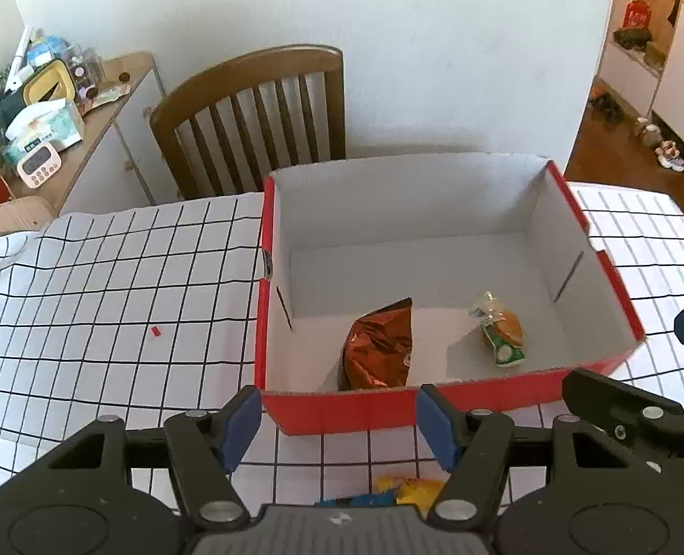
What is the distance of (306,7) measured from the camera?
2.697ft

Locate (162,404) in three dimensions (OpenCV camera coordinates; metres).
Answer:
(-0.168, 0.117, 0.335)

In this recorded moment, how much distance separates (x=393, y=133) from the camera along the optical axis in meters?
1.155

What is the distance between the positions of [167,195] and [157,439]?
0.983 meters

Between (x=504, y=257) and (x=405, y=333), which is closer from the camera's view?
(x=405, y=333)

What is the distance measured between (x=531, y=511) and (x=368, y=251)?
0.380 metres

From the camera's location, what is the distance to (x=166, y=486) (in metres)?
0.286

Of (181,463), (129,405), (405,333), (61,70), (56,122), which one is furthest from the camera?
(61,70)

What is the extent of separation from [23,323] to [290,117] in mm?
742

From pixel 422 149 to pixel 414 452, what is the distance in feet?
3.539

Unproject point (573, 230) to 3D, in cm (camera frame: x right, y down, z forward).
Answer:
(21.1, -4.5, 31.9)

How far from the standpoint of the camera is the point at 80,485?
5.5 cm

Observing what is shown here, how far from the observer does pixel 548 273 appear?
38.1 centimetres

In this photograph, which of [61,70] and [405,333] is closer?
[405,333]

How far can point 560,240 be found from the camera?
34.6 cm

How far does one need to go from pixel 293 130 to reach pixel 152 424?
2.642ft

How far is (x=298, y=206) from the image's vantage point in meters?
0.383

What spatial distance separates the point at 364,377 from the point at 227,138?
749 millimetres

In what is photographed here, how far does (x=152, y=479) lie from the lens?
289 millimetres

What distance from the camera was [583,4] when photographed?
768mm

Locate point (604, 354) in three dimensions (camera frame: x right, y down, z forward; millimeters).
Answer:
(221, 62, 279)

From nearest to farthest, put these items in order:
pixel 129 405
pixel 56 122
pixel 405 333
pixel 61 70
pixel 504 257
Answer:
pixel 405 333
pixel 129 405
pixel 504 257
pixel 56 122
pixel 61 70

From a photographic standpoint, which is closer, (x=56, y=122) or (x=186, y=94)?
(x=56, y=122)
